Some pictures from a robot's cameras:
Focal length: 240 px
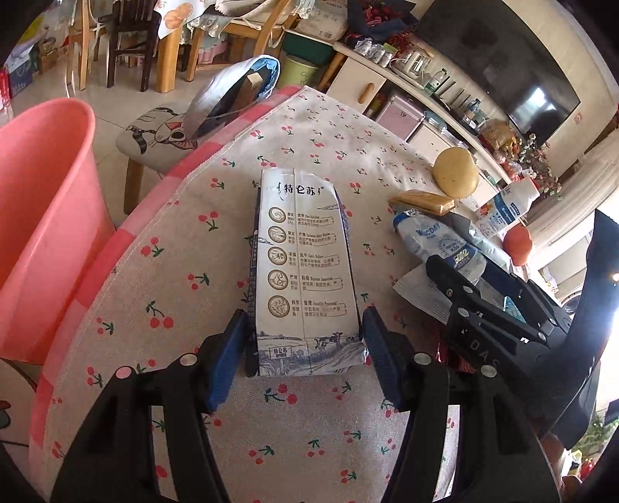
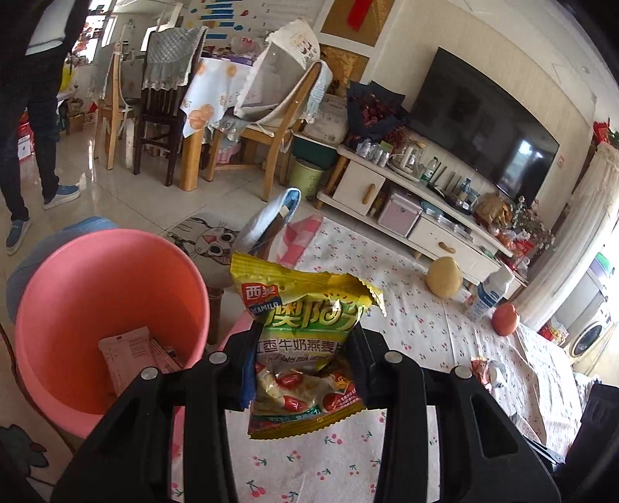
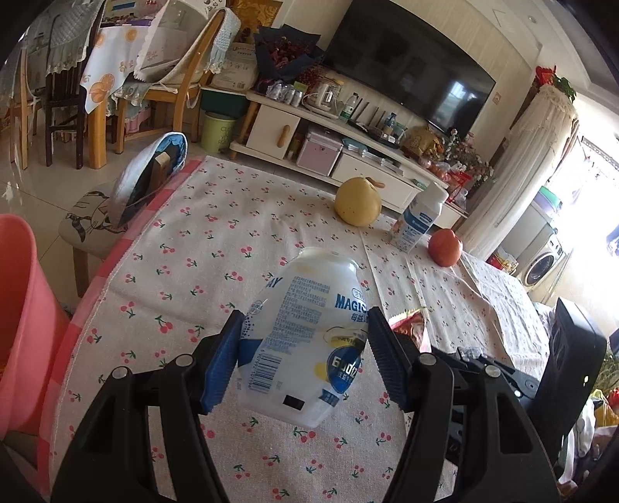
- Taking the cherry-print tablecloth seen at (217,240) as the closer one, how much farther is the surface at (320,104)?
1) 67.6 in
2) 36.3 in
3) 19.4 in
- 2
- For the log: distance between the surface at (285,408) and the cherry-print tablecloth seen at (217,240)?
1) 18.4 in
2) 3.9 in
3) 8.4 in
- 3
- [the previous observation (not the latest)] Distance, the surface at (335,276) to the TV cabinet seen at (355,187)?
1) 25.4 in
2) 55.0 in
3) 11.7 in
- 2
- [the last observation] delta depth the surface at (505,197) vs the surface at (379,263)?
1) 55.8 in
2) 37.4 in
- 2
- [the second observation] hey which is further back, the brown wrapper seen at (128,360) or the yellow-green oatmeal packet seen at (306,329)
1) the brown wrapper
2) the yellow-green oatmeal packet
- 1
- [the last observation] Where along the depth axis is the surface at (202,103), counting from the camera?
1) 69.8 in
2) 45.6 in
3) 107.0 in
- 2
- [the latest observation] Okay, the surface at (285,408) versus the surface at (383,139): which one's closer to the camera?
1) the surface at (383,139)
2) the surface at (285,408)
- 2
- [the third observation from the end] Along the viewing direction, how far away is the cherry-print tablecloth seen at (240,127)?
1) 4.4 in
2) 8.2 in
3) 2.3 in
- 2
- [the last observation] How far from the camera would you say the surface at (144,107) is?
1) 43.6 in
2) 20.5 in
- 1
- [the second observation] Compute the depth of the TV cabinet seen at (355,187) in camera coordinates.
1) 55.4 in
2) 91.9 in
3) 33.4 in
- 1
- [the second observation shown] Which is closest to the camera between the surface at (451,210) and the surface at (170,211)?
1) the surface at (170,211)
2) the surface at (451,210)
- 1
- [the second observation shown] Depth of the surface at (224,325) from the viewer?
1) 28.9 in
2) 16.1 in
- 1
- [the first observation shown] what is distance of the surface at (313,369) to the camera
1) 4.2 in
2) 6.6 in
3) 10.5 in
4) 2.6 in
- 1
